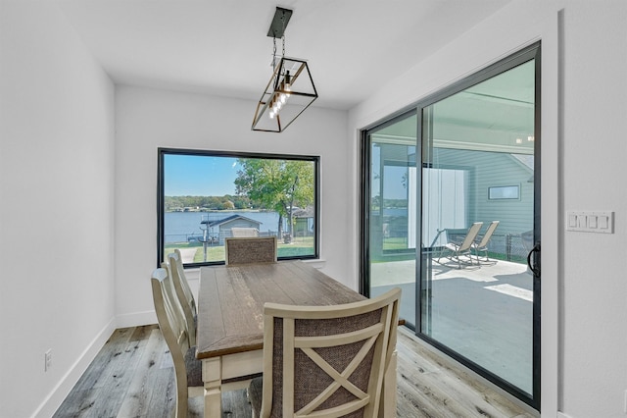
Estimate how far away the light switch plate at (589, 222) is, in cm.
165.1
